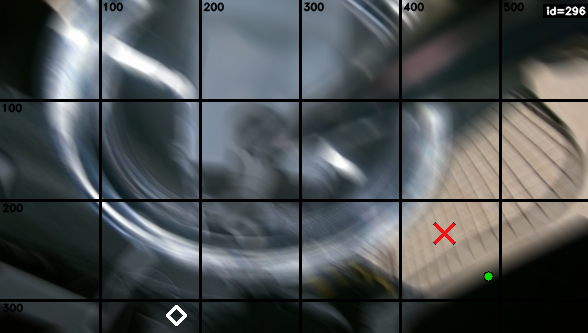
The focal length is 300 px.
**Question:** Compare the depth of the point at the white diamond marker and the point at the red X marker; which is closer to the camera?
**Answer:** the point at the red X marker

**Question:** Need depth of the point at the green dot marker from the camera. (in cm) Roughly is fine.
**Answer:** 105 cm

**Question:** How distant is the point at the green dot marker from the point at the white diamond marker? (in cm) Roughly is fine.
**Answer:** 181 cm

